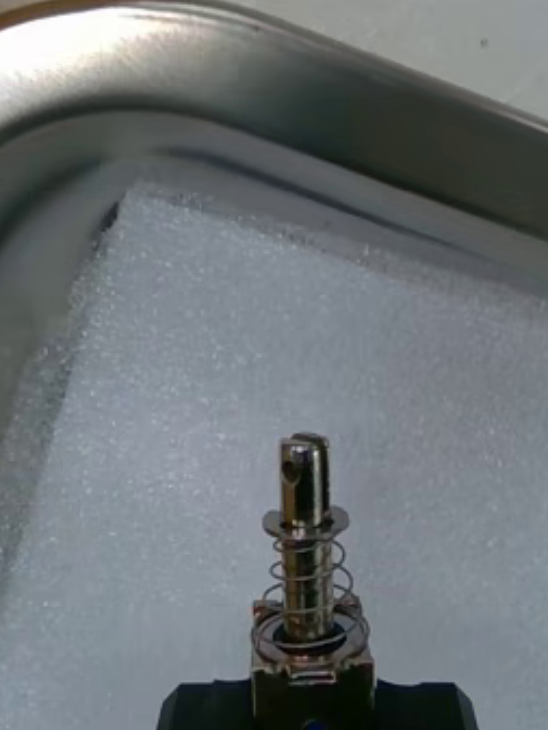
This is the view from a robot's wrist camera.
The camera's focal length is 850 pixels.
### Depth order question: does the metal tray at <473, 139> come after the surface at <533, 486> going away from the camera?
No

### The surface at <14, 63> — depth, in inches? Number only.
3.2

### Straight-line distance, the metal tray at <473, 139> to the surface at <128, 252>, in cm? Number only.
5.0

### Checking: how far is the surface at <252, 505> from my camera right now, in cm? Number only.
12.7

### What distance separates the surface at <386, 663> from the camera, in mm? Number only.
137

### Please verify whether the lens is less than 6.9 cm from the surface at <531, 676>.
No

